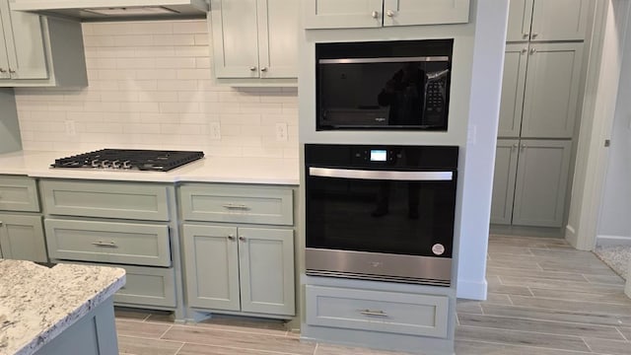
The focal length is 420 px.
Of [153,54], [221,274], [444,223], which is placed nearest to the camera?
[444,223]

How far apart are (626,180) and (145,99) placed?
4.03 meters

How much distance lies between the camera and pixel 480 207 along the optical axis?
271 cm

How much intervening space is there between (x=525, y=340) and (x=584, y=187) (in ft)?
6.14

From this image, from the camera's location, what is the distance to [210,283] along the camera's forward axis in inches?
96.4

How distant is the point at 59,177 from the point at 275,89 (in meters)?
1.40

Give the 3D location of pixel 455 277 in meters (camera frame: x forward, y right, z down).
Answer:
(2.09, 0.70, 0.50)

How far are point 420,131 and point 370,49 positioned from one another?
0.45 m

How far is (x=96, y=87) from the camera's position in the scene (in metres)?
2.99

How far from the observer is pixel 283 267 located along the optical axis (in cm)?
235

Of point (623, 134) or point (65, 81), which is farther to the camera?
point (623, 134)

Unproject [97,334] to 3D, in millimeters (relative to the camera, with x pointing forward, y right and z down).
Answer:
(987, -515, 371)

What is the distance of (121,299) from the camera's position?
8.39 feet

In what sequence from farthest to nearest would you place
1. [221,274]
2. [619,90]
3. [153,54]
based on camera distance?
1. [619,90]
2. [153,54]
3. [221,274]

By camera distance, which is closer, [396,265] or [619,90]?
[396,265]

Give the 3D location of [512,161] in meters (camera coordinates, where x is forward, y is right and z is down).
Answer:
(3.91, 1.84, -0.15)

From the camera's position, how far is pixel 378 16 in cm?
189

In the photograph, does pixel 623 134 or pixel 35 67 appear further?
pixel 623 134

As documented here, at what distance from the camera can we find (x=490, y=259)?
11.5 feet

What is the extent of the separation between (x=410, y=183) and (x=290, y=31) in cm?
115

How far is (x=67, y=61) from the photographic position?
281 cm

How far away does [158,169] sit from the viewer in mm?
2354

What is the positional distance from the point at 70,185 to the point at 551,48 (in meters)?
3.87
